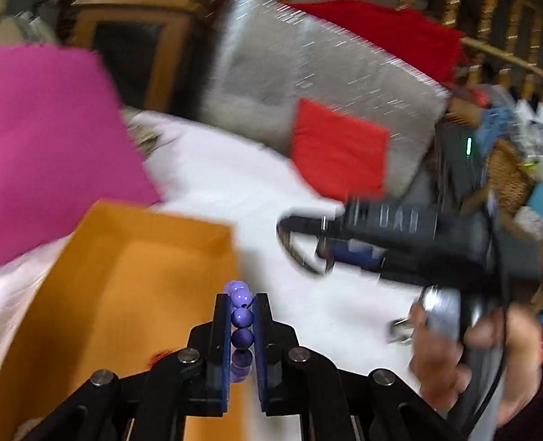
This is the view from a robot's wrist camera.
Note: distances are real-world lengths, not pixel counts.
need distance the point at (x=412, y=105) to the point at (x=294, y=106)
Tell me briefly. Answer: Estimated: 0.521 m.
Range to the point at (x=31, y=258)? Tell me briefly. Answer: Depth: 0.258 m.
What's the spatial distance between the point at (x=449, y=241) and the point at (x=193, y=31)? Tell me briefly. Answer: Close to 0.969 m.
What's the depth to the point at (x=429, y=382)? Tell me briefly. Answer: Close to 0.116 m.
